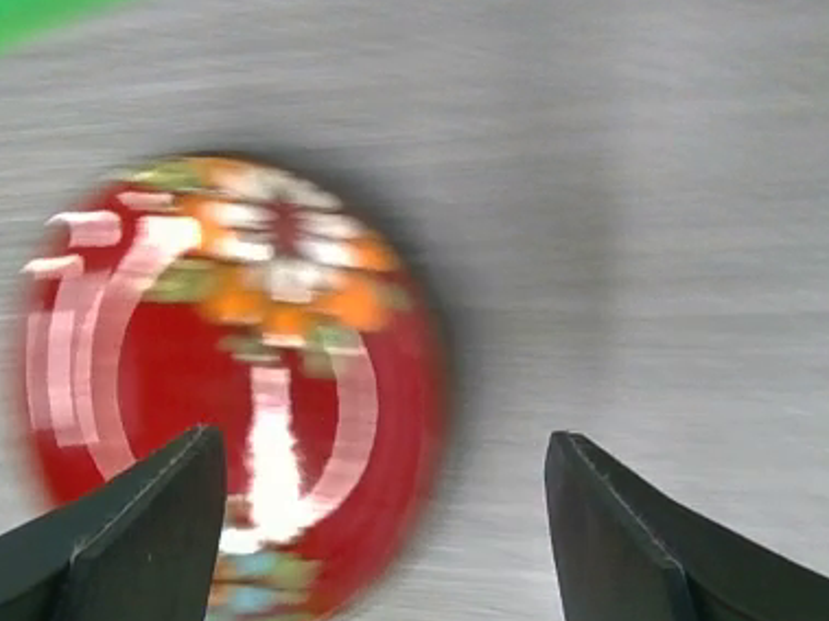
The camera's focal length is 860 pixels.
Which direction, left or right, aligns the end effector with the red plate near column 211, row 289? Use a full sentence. With the gripper as reference, the red plate sits to the left.
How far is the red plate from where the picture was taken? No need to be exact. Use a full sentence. The red plate lies at roughly 11 inches from the camera.
